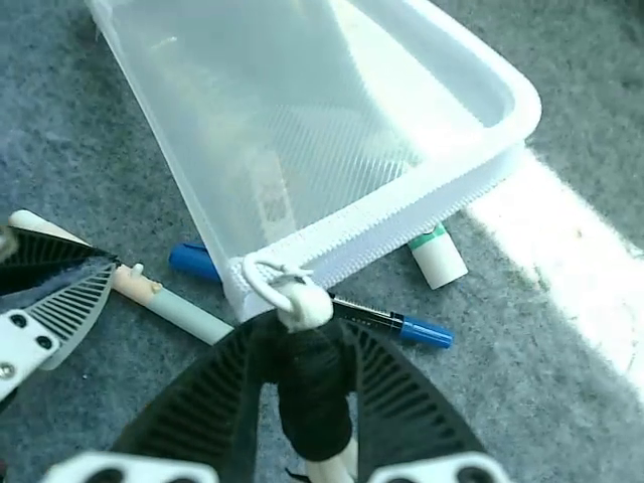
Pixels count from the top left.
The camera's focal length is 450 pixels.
> depth from camera for pixel 224,348
1. 0.06 m 2. 0.11 m
2
> Between pixel 148,264 and pixel 595,62, how much farther out is the latter?
1. 0.08 m 2. 0.29 m 3. 0.15 m 4. 0.04 m
4
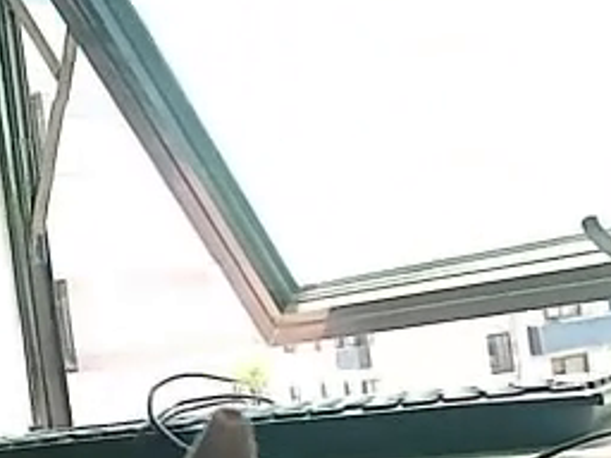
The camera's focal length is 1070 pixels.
> depth from camera for pixel 402,273
1. 1.09 m 2. 1.98 m
1
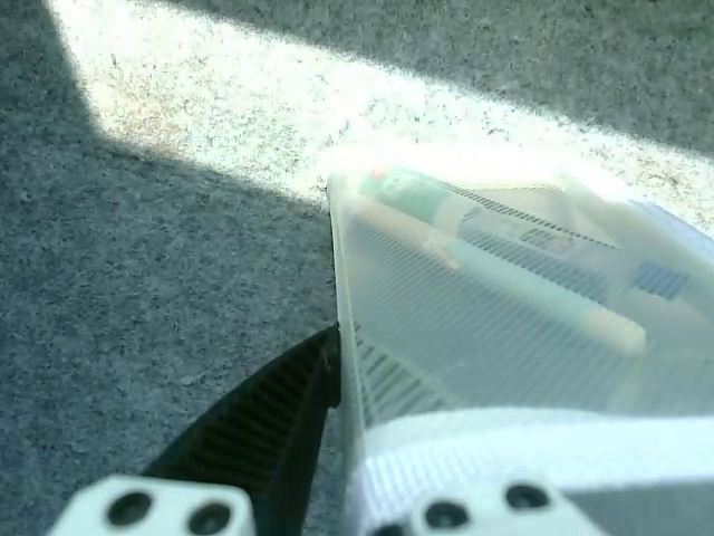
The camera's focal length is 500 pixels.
> depth from camera for pixel 233,106
1. 0.05 m 2. 0.08 m 3. 0.26 m 4. 0.14 m
3
